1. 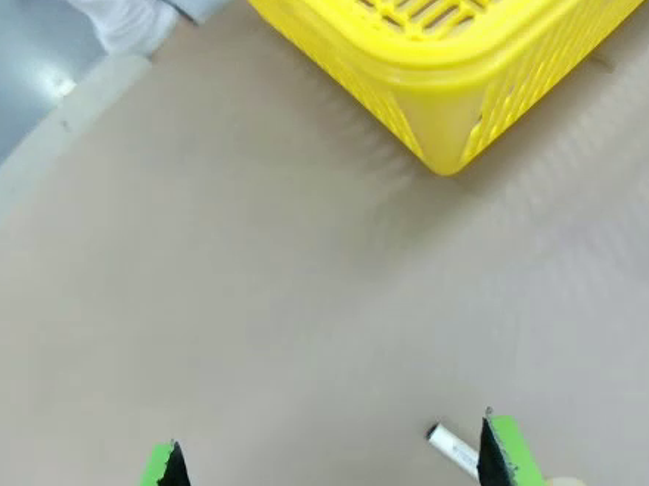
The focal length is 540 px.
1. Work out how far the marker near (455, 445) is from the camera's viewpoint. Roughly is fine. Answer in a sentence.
The camera is 283 mm from the marker near (455, 445).
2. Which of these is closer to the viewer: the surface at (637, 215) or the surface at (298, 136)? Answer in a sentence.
It's the surface at (637, 215).
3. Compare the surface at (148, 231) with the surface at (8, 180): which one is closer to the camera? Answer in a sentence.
The surface at (148, 231) is in front.
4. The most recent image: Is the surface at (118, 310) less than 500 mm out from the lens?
Yep
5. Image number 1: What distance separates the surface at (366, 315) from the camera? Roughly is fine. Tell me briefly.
Close to 316 mm.
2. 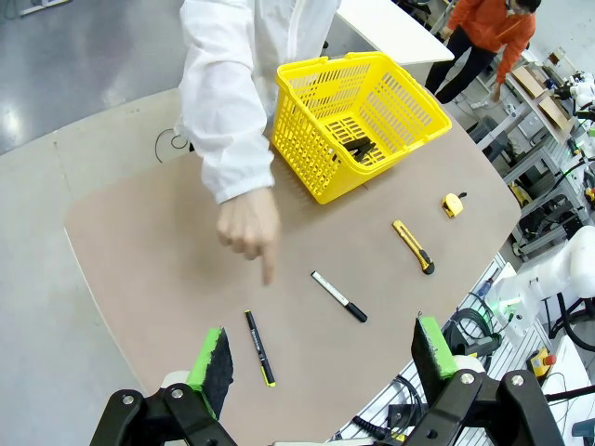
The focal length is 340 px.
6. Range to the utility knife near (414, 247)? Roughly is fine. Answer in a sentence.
I'd estimate 724 mm.
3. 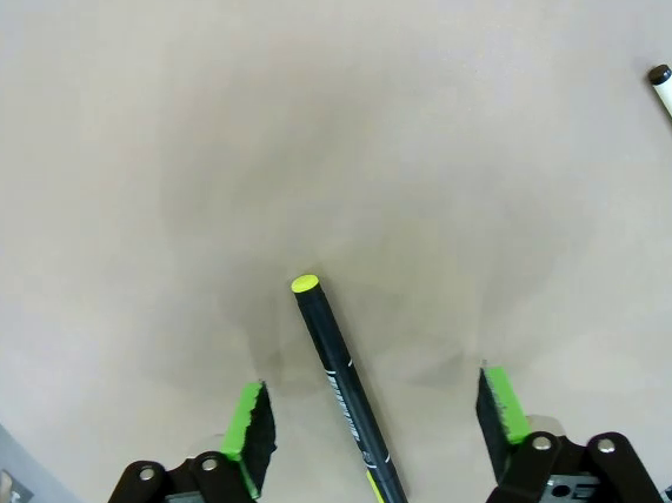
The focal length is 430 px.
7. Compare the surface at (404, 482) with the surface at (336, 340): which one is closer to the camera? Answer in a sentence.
The nearer one is the surface at (336, 340).
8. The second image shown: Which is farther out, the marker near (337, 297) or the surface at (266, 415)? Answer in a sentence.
The marker near (337, 297) is the farther one.
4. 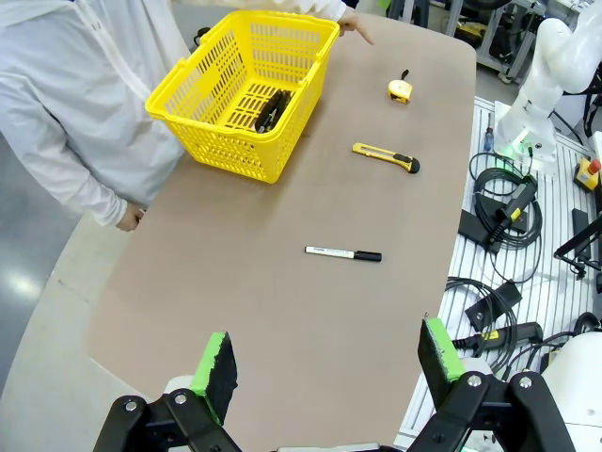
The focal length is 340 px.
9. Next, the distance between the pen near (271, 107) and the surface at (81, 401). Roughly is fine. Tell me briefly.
Looks like 1593 mm.
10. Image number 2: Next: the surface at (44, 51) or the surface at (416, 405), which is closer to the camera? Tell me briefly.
Should be the surface at (416, 405).
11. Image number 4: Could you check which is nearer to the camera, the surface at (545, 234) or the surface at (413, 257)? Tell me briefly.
The surface at (413, 257).
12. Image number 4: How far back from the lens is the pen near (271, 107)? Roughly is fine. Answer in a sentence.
The depth is 707 mm.
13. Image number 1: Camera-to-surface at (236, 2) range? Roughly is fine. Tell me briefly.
Maybe 388 mm.
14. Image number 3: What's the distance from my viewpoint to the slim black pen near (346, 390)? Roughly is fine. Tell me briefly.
Close to 148 mm.
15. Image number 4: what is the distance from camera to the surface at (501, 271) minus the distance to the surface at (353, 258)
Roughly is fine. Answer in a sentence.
The surface at (501, 271) is 120 mm farther back.
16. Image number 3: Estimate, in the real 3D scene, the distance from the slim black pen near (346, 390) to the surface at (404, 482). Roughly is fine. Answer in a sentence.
It's about 71 mm.
